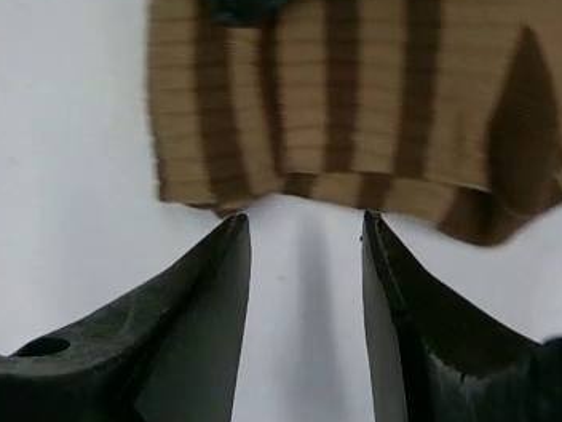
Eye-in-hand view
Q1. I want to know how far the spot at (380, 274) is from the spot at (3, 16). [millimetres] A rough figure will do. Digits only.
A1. 150

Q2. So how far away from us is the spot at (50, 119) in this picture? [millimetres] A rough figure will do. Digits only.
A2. 204

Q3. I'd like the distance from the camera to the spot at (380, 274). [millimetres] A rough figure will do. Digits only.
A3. 110

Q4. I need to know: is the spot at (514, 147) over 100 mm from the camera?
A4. Yes.

